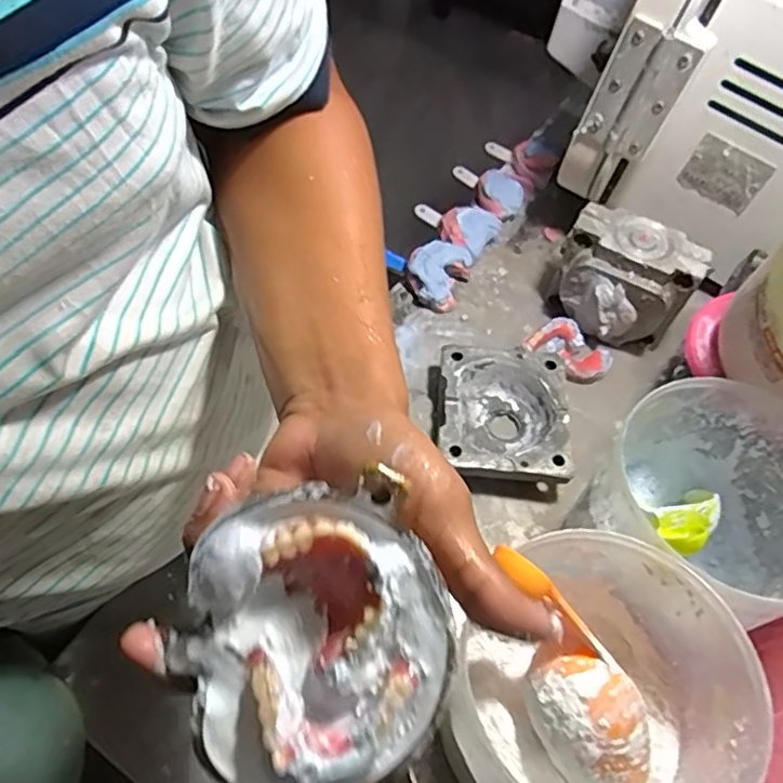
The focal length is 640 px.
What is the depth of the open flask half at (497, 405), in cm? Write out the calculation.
Edges: (504, 351), (504, 479)
Physical span: about 11.7 cm
Span in the image = 479 - 351 = 128 px
Depth = focal length * physical span / span in the image = 640 * 11.7 / 128 = 58.5 cm
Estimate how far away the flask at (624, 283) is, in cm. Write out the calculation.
Edges: (569, 231), (698, 288)
Physical span: about 14.1 cm
Span in the image = sqrt((698 - 569)^2 + (288 - 231)^2) = 141 px
Depth = focal length * physical span / span in the image = 640 * 14.1 / 141 = 64.0 cm
